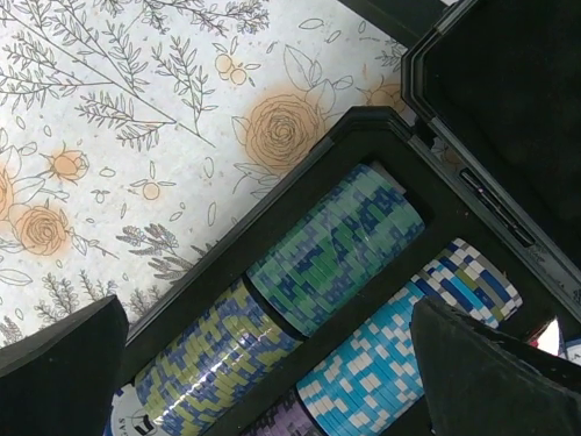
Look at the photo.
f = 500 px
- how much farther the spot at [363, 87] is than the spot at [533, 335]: 5.3 cm
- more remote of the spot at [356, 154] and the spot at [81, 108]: The spot at [81, 108]
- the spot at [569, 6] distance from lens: 18.5 cm
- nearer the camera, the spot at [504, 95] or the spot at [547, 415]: The spot at [547, 415]
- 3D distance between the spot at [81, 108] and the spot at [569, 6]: 22.6 cm
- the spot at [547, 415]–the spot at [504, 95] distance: 16.3 cm
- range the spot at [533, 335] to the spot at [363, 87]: 14.4 cm
